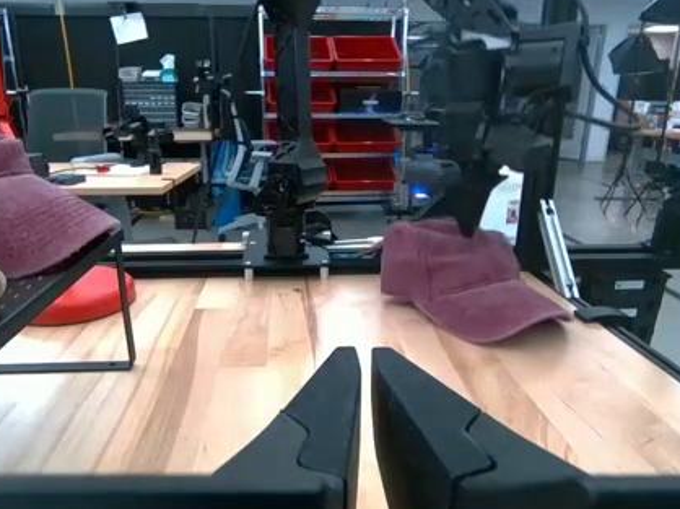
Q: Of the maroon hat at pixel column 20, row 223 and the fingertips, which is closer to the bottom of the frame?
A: the fingertips
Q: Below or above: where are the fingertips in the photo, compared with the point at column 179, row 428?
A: above
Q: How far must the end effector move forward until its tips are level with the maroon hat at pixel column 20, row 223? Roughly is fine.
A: about 24 cm
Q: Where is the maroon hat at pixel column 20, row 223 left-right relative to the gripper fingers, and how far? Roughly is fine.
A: 21 cm to the left
